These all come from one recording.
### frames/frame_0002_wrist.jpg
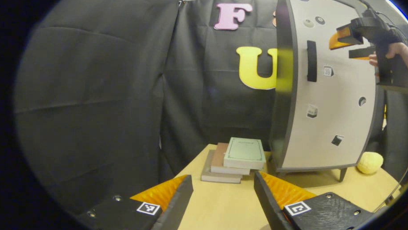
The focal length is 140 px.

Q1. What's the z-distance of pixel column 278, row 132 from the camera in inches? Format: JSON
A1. {"answer_in": 21.4}

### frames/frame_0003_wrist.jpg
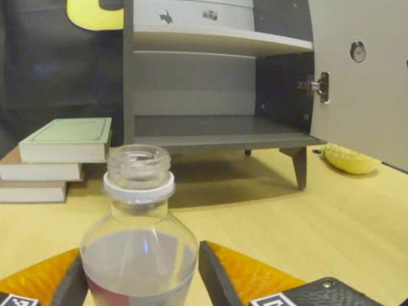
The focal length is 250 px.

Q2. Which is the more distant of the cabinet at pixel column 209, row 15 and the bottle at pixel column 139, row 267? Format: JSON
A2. {"answer": "cabinet"}

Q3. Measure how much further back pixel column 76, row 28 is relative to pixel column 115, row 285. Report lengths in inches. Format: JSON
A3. {"answer_in": 21.7}

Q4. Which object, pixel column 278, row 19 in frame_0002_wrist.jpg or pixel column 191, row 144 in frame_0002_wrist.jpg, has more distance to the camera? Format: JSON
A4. {"answer": "pixel column 191, row 144 in frame_0002_wrist.jpg"}

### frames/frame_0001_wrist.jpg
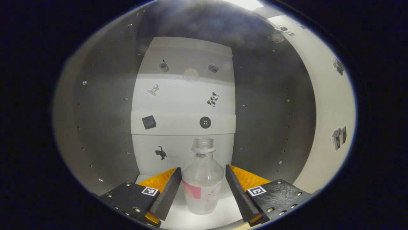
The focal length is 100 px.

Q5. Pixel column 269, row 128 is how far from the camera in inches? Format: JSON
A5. {"answer_in": 9.0}

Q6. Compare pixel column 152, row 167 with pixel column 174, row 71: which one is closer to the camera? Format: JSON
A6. {"answer": "pixel column 152, row 167"}

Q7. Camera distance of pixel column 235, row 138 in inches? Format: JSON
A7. {"answer_in": 15.0}

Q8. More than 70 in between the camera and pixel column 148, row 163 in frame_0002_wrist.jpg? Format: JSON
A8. {"answer": false}

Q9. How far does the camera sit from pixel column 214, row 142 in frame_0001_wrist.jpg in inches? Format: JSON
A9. {"answer_in": 13.9}

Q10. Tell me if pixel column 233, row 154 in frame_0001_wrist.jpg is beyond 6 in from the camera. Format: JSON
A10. {"answer": true}

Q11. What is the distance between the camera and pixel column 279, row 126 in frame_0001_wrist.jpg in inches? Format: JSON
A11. {"answer_in": 7.8}

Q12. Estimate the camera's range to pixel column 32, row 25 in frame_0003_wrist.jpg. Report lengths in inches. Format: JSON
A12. {"answer_in": 23.0}

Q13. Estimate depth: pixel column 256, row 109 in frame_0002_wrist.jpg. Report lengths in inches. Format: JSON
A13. {"answer_in": 35.2}

